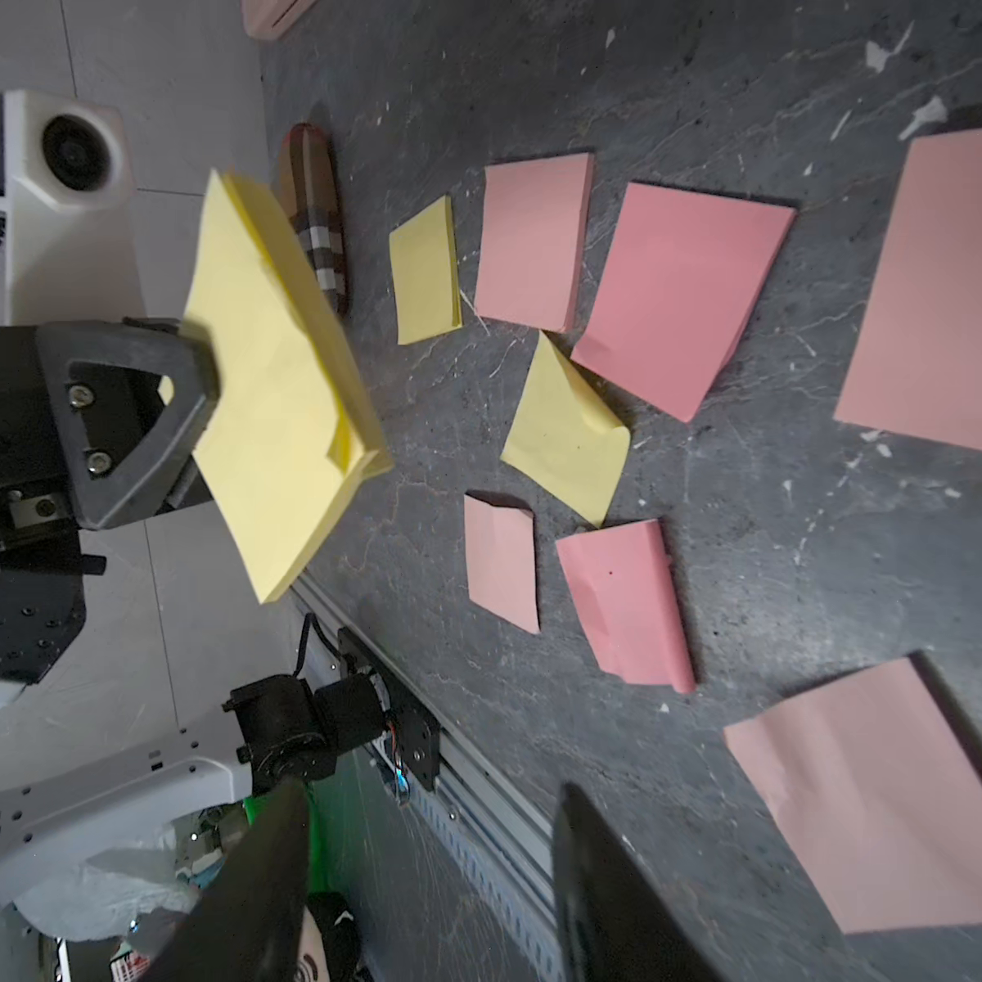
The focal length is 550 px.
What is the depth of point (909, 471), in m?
0.182
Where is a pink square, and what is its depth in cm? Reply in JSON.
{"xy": [538, 192], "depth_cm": 29.7}
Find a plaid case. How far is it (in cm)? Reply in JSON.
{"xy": [308, 195], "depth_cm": 47.4}
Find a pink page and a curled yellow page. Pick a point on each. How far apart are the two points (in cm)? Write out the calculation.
Pink page: at (695, 247), depth ≈ 22.9 cm
Curled yellow page: at (292, 444), depth ≈ 14.5 cm
Offset in the image plane ≈ 16.9 cm
Depth offset = 22.9 − 14.5 = 8.4 cm
Total distance = √(offset in the image plane² + depth offset²) = √(16.9² + 8.4²) = 18.9 cm
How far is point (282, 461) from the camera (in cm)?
14.9
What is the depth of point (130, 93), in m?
0.596
